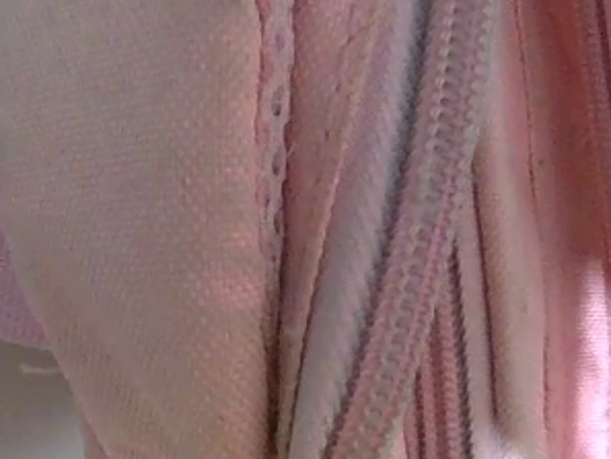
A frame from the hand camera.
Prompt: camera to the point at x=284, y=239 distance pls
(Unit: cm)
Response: 8.1 cm.

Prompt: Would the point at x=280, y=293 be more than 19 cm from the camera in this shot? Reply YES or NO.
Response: NO.

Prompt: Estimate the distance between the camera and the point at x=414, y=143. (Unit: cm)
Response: 8.0 cm.

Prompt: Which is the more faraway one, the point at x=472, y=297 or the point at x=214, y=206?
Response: The point at x=472, y=297.

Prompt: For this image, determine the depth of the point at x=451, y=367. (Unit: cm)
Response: 11.6 cm.

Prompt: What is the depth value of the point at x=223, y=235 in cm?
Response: 7.9 cm.

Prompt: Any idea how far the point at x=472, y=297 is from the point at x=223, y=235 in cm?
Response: 5.1 cm.

